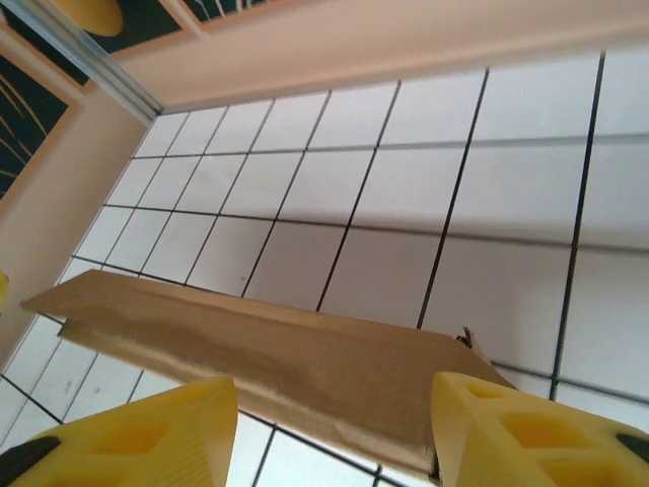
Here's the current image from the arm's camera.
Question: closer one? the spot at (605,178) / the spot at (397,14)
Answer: The spot at (605,178).

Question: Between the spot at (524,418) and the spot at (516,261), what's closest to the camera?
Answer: The spot at (524,418).

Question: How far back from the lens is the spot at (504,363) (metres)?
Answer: 0.283m.

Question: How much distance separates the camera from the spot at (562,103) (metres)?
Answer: 0.356m.

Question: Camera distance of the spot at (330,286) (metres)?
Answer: 0.386m.

